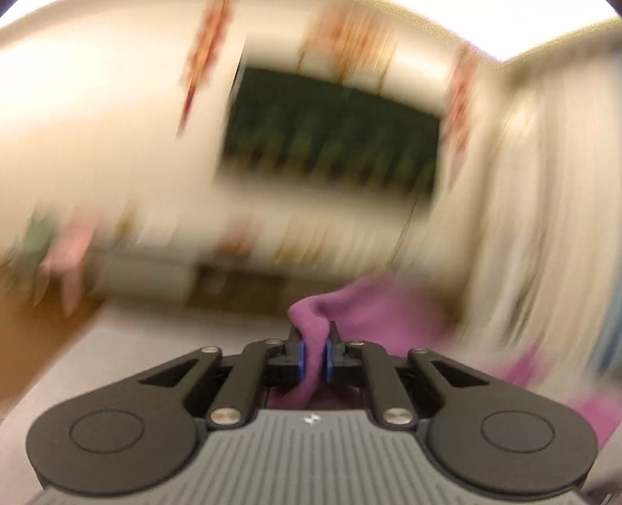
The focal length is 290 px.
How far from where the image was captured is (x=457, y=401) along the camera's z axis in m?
0.063

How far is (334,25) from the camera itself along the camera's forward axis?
1103 millimetres

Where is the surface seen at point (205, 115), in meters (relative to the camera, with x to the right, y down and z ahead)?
(-0.435, -0.618, 1.019)

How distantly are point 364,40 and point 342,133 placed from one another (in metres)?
0.568

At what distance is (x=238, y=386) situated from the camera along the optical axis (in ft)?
0.246

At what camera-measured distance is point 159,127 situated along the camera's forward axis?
952 mm

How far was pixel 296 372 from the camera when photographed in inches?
3.95

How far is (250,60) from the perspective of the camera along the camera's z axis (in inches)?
43.93

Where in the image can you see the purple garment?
[311,323]

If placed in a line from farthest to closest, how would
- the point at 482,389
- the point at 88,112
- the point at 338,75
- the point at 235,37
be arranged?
the point at 338,75, the point at 235,37, the point at 88,112, the point at 482,389

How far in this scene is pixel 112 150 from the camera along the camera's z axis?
90.8 centimetres

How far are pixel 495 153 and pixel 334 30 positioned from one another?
123.5 cm

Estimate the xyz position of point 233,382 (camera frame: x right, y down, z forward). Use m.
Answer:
(-0.023, 0.034, 0.078)

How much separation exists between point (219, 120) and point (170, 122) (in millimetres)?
208

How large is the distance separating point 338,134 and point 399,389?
4.612 ft

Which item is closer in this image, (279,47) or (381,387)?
(381,387)

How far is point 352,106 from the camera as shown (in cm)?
128.3

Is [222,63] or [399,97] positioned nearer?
[222,63]
